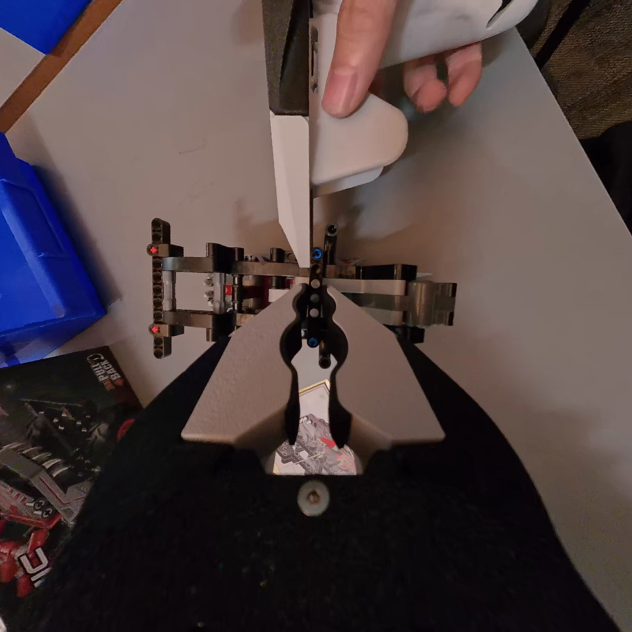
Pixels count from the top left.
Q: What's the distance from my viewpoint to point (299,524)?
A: I'd estimate 4.6 centimetres.
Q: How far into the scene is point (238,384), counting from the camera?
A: Maybe 7.8 centimetres.
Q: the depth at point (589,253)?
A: Maybe 18.4 centimetres.
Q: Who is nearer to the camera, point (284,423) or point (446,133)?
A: Point (284,423), it seems.
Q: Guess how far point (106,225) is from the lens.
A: Roughly 27.7 centimetres.
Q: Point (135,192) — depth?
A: The depth is 26.5 centimetres.
